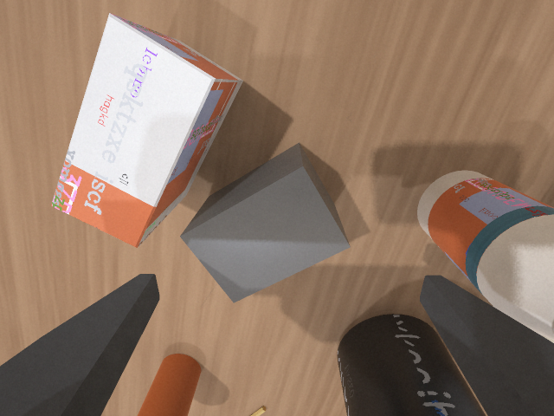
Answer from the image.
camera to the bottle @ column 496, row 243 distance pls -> It's 113 millimeters away.
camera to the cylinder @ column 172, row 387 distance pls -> It's 204 millimeters away.
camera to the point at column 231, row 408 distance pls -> It's 252 millimeters away.
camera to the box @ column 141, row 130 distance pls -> It's 101 millimeters away.
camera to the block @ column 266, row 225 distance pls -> It's 127 millimeters away.
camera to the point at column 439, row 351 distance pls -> It's 179 millimeters away.
